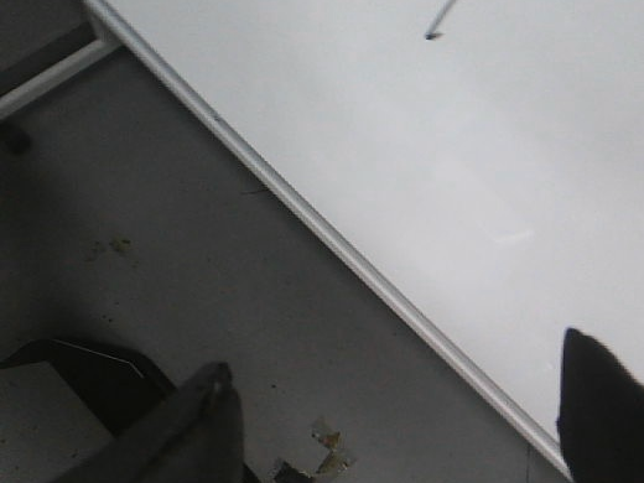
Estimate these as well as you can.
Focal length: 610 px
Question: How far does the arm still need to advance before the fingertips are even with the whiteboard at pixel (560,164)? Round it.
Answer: 0.26 m

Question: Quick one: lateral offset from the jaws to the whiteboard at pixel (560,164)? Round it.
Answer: Right 0.10 m

